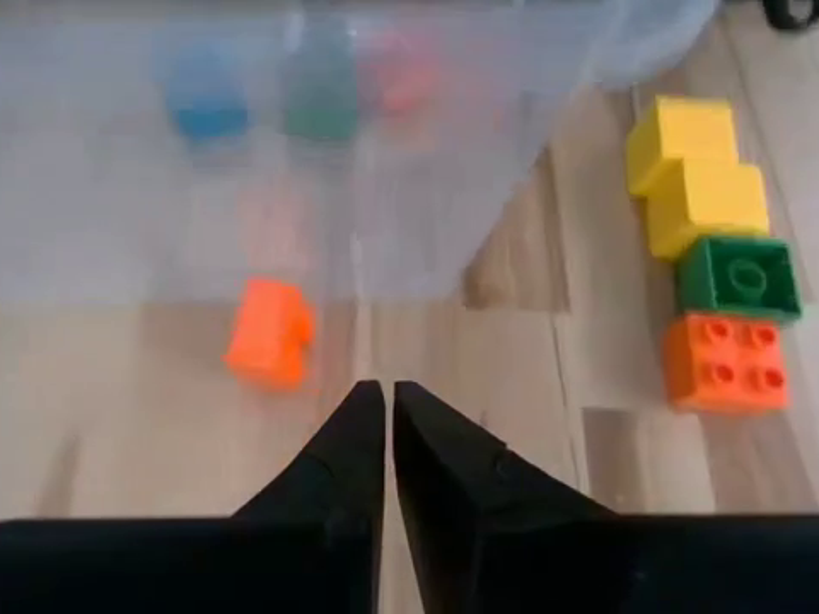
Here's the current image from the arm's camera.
**Should the camera swing right or left to carry the yellow block near (x=697, y=171) away from the centre of the view?**
left

**If the aim is to nudge the small orange block near (x=270, y=333) so it ends up nearer the green block near (x=739, y=277), should the gripper contact the small orange block near (x=270, y=333) on its left or right side from the camera's perspective?**
left

**As the camera sees it, on which side, right or left, is the yellow block near (x=697, y=171) free to be touched without a sideways swipe also catching the small orange block near (x=270, y=333)?**
right

**Which direction, right or left, do you sweep the green block near (x=739, y=277) to get it closer to the gripper, as the camera sees it?**
left

